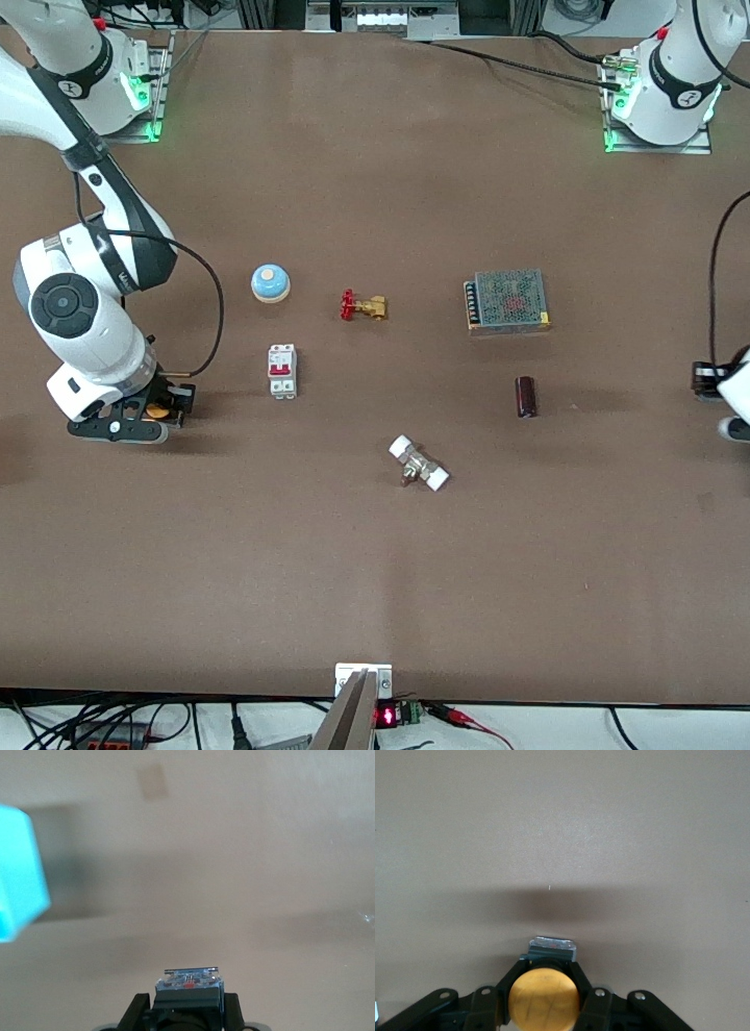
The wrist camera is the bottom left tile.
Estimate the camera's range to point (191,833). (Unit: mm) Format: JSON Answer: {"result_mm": 273}
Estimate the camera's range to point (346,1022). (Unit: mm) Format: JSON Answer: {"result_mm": 310}
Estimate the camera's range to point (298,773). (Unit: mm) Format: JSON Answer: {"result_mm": 255}
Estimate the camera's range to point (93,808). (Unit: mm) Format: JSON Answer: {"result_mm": 273}
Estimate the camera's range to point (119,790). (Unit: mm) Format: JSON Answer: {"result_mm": 268}
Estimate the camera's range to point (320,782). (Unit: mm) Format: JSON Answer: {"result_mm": 256}
